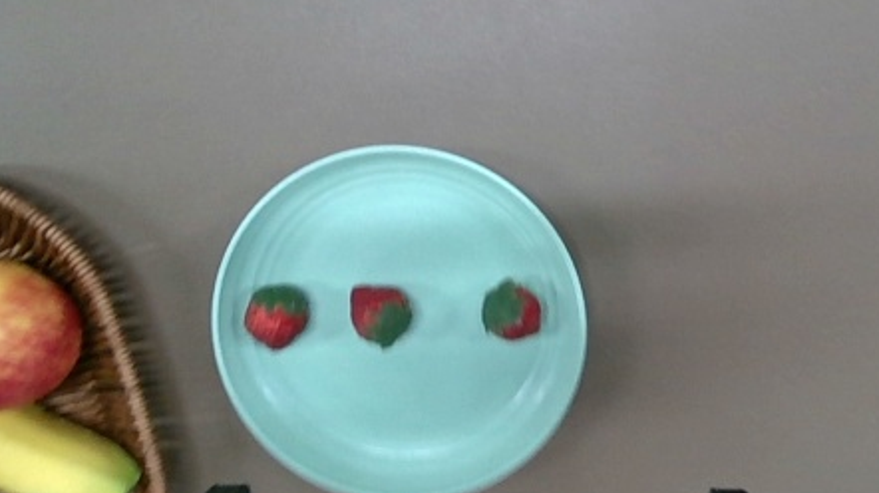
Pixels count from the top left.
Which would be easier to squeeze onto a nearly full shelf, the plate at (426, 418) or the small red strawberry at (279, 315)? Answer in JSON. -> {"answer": "the small red strawberry"}
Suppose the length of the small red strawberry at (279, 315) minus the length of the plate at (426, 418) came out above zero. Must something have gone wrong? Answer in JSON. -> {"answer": "yes"}
